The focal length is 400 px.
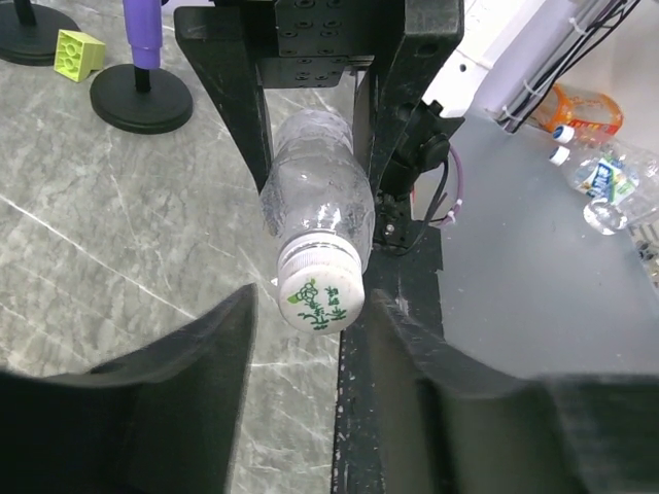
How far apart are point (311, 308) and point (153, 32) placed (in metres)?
0.361

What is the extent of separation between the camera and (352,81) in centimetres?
66.4

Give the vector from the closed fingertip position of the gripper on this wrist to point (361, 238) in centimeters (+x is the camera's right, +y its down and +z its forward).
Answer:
(2.0, -2.2, 1.8)

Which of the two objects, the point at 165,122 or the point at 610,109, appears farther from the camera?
the point at 610,109

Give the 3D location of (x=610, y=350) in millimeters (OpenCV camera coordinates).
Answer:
(361, 129, 510)

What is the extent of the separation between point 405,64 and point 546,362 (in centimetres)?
44.3

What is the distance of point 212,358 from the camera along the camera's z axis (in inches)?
3.98

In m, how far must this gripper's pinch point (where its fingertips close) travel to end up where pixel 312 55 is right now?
0.101

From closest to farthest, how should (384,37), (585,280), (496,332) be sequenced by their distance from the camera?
(384,37), (496,332), (585,280)

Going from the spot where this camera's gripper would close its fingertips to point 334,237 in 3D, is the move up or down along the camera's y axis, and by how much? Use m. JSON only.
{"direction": "up", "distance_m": 0.022}

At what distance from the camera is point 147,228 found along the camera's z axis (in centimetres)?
40.3

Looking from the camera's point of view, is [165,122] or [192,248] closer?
[192,248]

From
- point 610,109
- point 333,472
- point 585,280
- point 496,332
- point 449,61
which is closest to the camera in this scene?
point 333,472

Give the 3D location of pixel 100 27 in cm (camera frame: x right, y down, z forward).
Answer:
(-31.3, -30.6, 54.8)

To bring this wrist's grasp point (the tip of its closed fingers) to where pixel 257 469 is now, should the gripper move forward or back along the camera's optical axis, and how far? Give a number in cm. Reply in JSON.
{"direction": "forward", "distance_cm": 16.8}

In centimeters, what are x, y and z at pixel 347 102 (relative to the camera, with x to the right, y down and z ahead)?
(3.0, -23.2, 63.3)

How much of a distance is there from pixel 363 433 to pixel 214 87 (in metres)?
0.316

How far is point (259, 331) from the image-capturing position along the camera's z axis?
0.381 m

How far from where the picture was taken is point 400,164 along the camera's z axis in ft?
1.572

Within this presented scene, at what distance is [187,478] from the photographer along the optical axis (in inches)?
3.35

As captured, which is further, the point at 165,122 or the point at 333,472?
the point at 165,122

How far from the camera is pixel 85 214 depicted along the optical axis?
0.390m

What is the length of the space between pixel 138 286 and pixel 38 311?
0.078 metres

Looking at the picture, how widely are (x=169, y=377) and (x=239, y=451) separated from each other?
286 mm

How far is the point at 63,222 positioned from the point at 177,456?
1.242ft

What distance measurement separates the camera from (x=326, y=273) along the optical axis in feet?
0.428

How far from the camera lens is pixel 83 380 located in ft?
0.214
